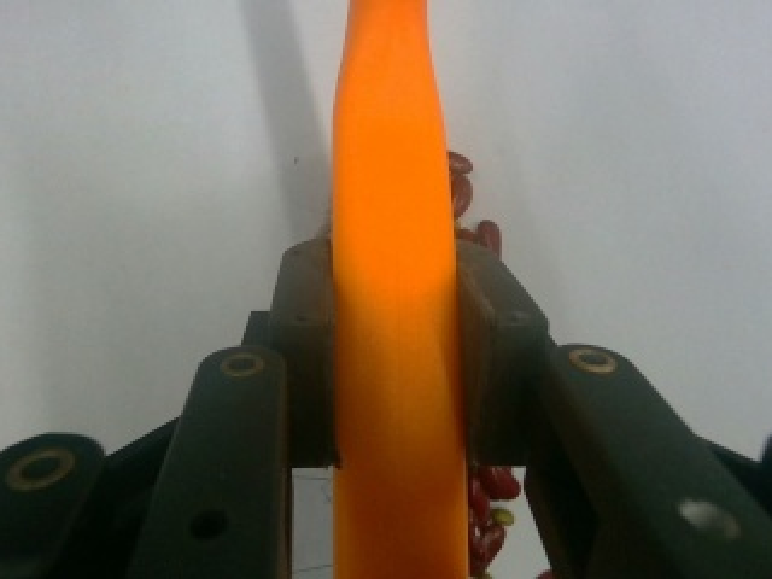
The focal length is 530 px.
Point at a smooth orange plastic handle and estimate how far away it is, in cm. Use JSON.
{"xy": [399, 476], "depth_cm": 8.1}
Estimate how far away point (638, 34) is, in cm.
18.0
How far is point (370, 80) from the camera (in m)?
0.086
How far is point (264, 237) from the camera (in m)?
0.161
